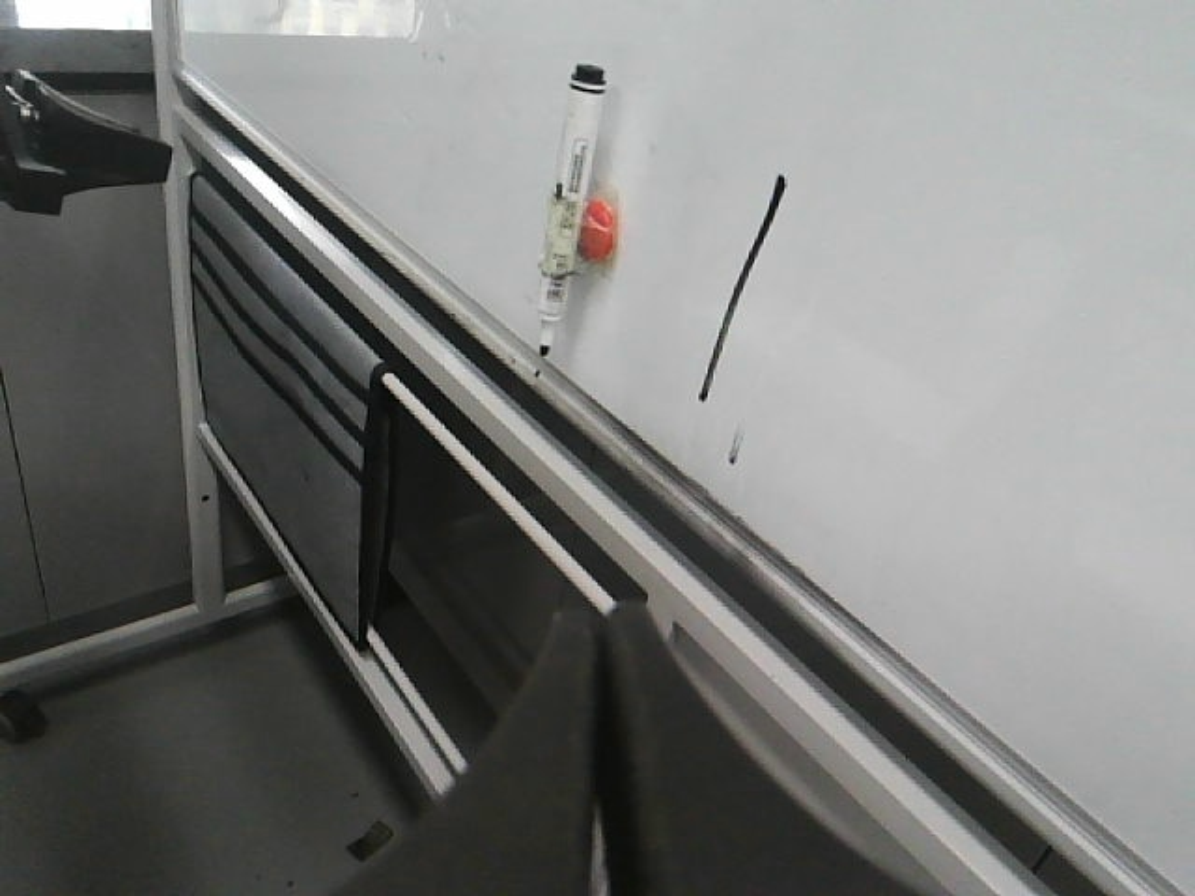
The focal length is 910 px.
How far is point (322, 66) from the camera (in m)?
0.618
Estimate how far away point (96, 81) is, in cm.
84.9
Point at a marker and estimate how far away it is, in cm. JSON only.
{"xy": [587, 88], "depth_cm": 37.8}
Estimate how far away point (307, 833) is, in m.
1.138
